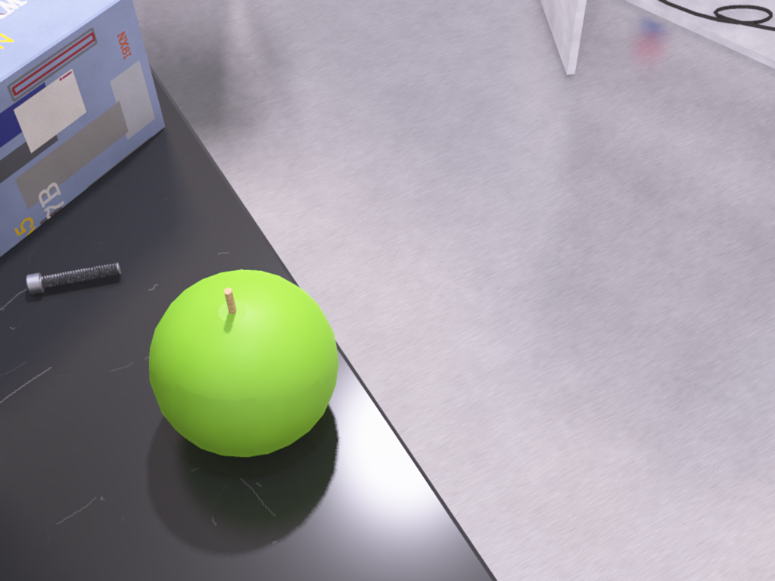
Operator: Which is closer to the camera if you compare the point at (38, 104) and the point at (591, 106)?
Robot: the point at (38, 104)
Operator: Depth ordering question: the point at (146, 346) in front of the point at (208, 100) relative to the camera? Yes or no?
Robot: yes
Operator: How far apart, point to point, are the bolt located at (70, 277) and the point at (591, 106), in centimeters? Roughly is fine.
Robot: 142 cm
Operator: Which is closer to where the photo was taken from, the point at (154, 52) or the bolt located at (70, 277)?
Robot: the bolt located at (70, 277)
